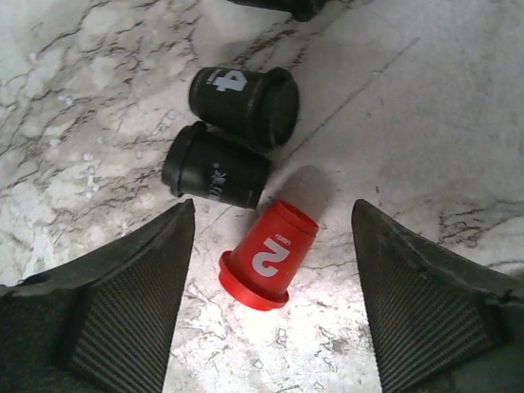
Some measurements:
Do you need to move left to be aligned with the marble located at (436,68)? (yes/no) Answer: No.
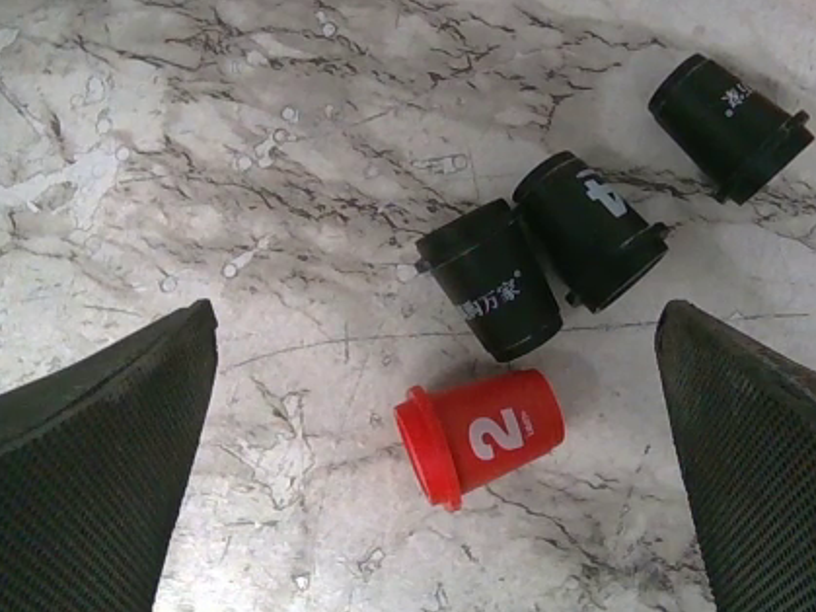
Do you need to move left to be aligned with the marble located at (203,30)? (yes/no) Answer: Yes.
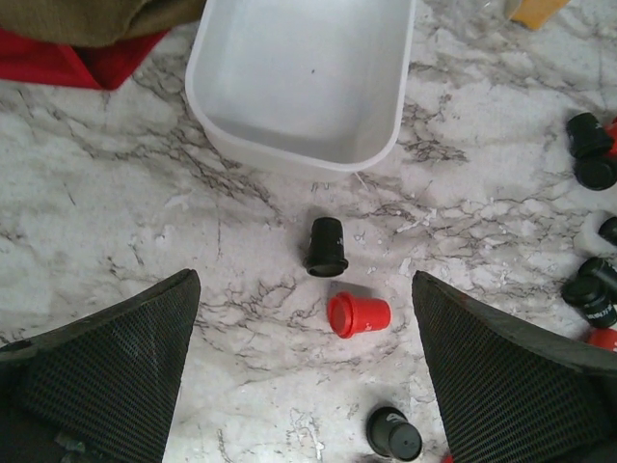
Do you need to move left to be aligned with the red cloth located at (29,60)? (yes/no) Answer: Yes.
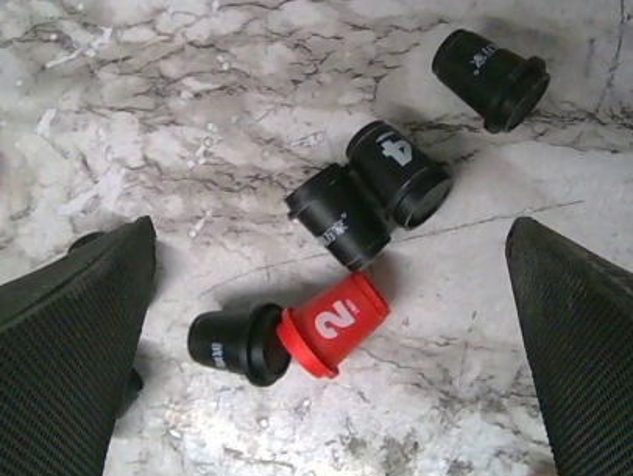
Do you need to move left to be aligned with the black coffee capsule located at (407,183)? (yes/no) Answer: No.
